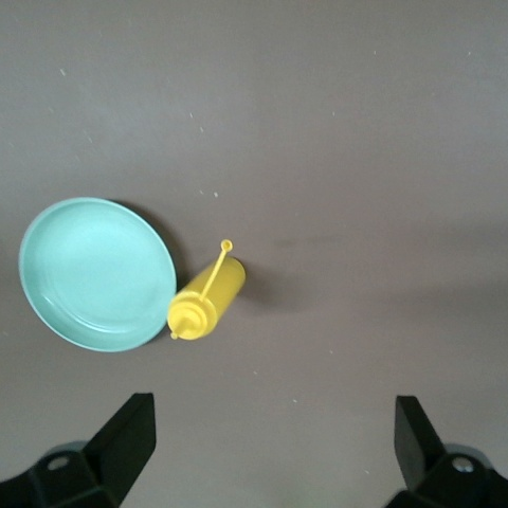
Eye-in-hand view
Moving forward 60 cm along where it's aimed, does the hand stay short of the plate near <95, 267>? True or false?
False

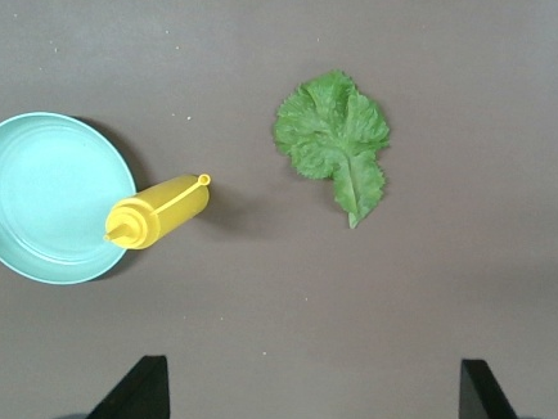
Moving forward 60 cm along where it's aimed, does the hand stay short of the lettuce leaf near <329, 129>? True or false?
False

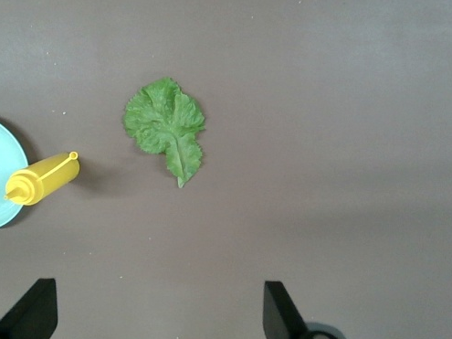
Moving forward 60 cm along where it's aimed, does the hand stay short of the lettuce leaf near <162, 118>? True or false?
False

